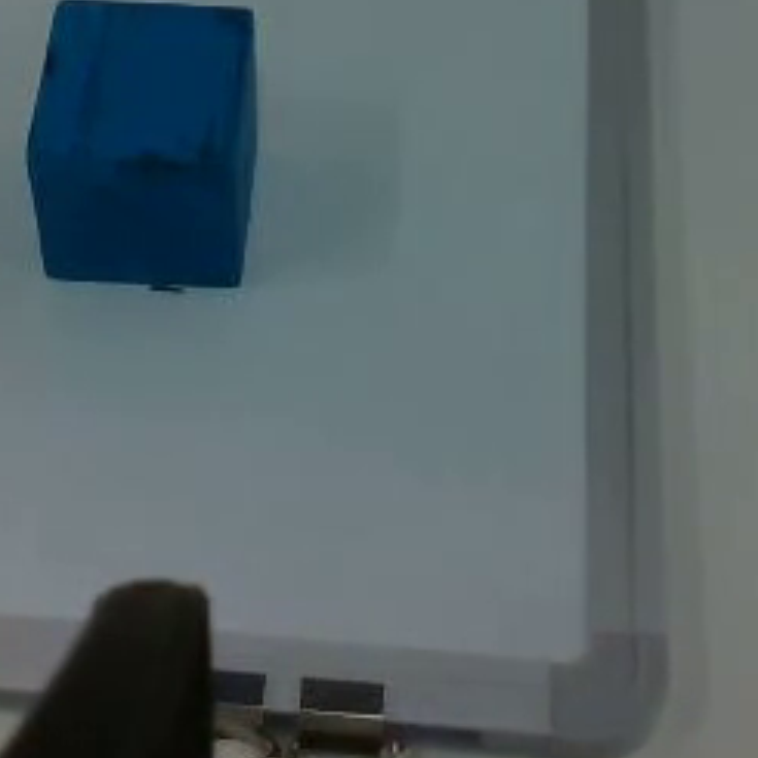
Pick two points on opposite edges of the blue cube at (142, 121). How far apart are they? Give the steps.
Real size ≈ 6.8 cm
Endpoints: (142, 4), (142, 286)
Size in pixels = 286 - 4 = 282 px
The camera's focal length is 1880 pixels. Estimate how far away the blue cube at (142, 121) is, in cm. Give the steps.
Distance = focal length * real size / size in pixels = 1880 * 6.8 / 282 = 45.3 cm
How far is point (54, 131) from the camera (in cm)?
42.7
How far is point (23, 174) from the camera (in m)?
0.486
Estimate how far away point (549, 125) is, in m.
0.491
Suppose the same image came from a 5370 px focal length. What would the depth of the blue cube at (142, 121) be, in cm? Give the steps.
Distance = focal length * real size / size in pixels = 5370 * 6.8 / 282 = 129.5 cm
